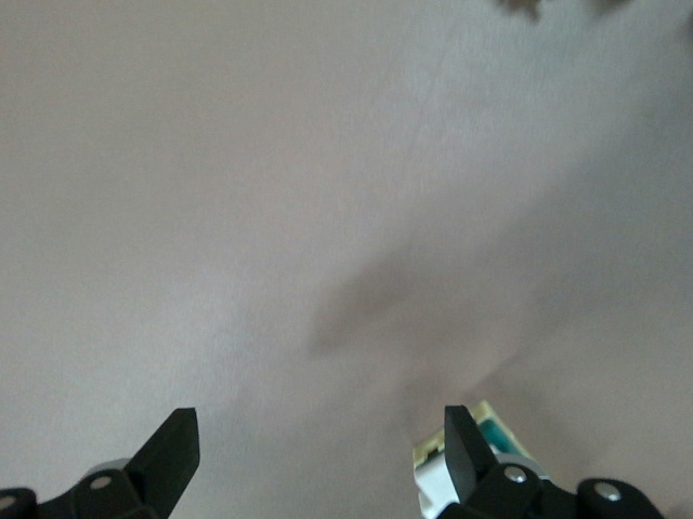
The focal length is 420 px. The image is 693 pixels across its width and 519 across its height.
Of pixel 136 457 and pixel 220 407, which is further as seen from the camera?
pixel 220 407

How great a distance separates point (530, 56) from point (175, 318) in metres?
0.208

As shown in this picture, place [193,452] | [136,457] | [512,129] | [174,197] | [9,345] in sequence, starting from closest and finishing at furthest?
1. [136,457]
2. [193,452]
3. [512,129]
4. [174,197]
5. [9,345]

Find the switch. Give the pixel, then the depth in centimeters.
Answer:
[436, 483], 18.2 centimeters

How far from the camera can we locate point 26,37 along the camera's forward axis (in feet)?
0.691

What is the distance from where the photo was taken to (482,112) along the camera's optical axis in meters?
0.185

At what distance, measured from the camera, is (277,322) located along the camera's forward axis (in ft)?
0.682

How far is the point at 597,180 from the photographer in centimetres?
18.2

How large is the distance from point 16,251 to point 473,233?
23.9 cm

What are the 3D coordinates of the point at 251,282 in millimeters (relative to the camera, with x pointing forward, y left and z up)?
(208, 48, -11)

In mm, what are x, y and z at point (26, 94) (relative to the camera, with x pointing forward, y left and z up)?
(214, 166, 86)

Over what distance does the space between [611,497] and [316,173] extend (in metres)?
0.160

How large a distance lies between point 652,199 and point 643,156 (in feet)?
0.063

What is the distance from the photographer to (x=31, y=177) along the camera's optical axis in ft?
0.716

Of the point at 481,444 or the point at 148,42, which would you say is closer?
the point at 481,444

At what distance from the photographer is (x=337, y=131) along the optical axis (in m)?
0.195

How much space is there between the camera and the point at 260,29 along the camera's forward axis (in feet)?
0.639

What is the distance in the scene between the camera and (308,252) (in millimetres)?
203
